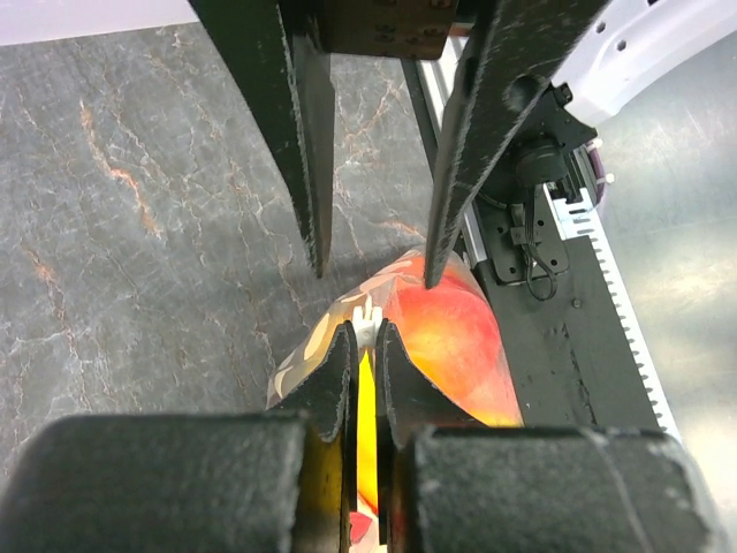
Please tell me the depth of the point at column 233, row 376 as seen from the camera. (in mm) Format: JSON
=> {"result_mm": 380}
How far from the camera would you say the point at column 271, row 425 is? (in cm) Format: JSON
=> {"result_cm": 3.5}
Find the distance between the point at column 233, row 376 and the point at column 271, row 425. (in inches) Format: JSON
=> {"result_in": 14.6}
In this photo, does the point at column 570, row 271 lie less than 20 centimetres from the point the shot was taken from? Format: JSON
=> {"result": false}
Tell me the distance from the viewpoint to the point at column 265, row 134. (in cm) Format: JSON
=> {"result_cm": 11.9}
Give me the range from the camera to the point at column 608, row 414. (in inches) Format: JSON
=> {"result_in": 14.9}
